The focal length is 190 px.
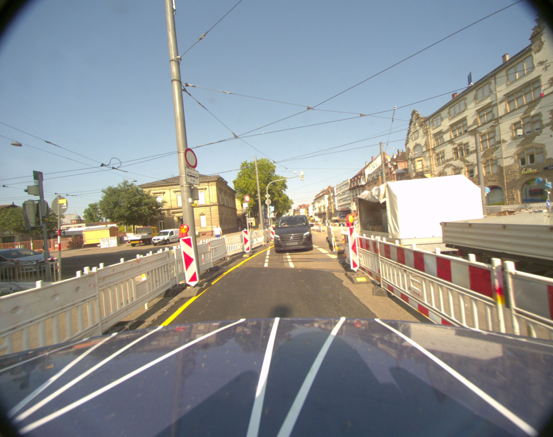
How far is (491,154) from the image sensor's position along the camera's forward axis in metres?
26.9

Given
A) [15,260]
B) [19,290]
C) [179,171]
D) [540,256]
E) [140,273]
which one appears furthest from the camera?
[15,260]

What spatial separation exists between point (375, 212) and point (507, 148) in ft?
103

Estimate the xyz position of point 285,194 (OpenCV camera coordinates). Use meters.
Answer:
(2.00, -6.16, 46.06)

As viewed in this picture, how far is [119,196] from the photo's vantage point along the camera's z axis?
2551 cm

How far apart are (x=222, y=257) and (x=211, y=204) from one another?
26.3 m

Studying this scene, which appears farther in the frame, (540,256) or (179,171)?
(179,171)

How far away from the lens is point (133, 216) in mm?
25894

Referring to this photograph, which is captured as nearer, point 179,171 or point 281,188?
point 179,171

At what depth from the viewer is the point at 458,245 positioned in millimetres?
3302

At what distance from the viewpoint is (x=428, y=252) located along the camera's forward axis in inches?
204

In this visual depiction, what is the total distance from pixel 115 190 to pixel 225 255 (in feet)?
83.8

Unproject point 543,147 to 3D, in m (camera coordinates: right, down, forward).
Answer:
(29.75, -8.22, 21.74)

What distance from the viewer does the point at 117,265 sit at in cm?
1141

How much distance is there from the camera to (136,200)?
25.7 m

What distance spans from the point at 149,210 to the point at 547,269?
3337 centimetres

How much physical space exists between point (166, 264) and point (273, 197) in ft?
133

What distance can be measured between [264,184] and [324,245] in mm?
33214

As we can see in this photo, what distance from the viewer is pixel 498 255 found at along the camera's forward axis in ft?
9.20

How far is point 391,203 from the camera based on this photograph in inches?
224

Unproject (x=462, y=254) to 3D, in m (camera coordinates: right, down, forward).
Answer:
(3.12, 0.57, 3.27)

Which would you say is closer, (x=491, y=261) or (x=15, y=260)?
(x=491, y=261)

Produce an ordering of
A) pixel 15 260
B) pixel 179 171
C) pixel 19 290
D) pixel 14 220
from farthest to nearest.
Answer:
pixel 14 220 > pixel 15 260 > pixel 19 290 > pixel 179 171
